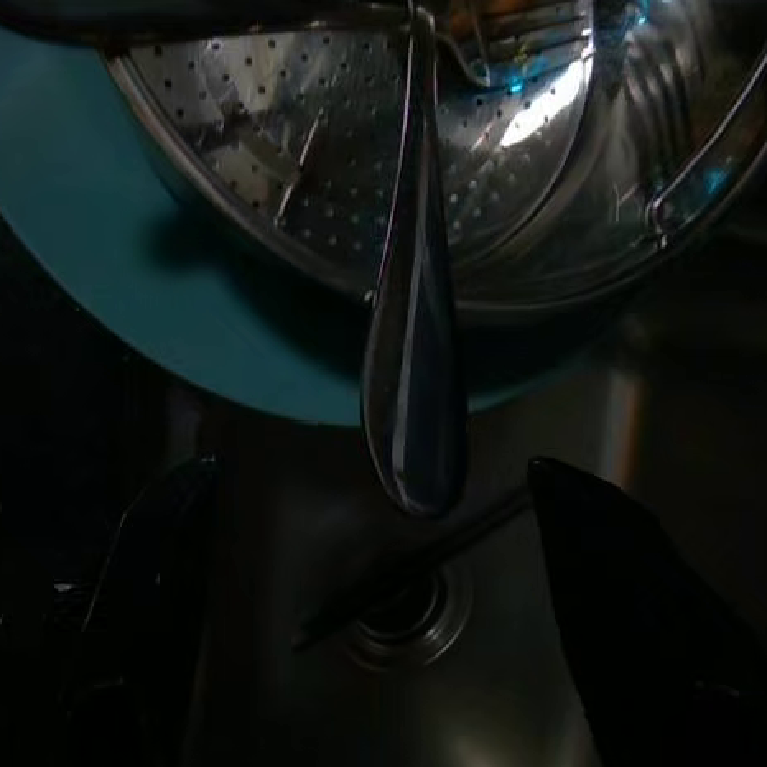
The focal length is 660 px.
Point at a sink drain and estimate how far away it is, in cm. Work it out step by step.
Position in the image: (413, 626)
Edge pixels: (357, 662), (470, 593)
Span in the image = √((470 − 357)² + (662 − 593)²) = 132 px
Actual span ≈ 8.6 cm
Distance from the camera = focal length × actual span / span in the image = 660 × 8.6 / 132 = 43.0 cm
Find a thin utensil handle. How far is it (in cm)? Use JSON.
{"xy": [413, 404], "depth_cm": 10.9}
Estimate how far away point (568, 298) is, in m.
0.128
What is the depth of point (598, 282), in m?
0.132
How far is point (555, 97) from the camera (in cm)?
18.4
